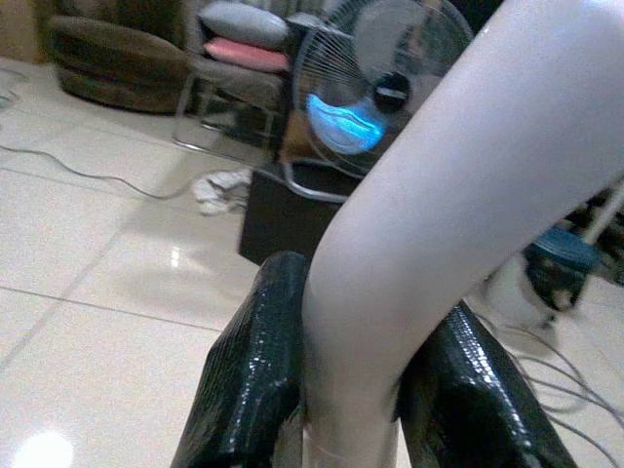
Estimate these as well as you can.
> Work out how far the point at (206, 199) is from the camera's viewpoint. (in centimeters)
138.8 centimeters
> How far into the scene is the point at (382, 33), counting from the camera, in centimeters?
87.3 centimeters
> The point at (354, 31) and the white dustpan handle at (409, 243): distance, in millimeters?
930 millimeters
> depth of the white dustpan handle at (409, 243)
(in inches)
2.2 inches
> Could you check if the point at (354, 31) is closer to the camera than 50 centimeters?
No
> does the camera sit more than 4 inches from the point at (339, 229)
No
